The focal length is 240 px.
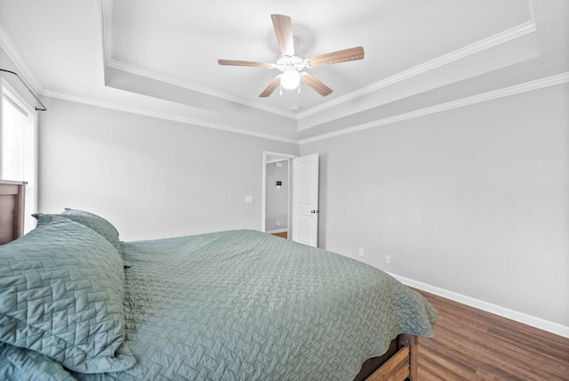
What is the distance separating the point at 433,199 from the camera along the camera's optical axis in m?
3.04

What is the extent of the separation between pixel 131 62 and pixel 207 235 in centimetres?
198

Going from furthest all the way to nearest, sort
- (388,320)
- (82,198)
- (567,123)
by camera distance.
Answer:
(82,198), (567,123), (388,320)

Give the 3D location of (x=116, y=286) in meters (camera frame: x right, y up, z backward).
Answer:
(-0.63, -0.36, -0.89)

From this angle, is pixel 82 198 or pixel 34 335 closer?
pixel 34 335

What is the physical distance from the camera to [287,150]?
478 cm

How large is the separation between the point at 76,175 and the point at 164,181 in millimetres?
964

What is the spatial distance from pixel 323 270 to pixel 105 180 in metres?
3.02

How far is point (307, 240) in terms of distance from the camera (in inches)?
180

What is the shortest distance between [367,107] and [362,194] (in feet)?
4.57

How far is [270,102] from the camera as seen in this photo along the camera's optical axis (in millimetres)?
3541

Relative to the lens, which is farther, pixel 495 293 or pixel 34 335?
pixel 495 293

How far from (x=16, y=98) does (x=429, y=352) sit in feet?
13.4

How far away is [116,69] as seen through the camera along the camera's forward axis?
254 centimetres

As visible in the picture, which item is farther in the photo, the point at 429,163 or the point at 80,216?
the point at 429,163

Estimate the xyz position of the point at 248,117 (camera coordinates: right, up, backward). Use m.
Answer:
(-0.54, 1.09, -3.59)

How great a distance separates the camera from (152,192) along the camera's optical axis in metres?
3.33

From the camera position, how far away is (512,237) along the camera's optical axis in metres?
2.47

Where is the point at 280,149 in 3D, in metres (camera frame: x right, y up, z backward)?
(-0.08, 0.79, -4.66)

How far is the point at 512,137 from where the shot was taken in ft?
8.14

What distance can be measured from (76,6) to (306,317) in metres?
2.20

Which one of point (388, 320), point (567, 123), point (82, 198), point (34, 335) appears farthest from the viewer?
point (82, 198)

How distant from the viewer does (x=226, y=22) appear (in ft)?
6.29
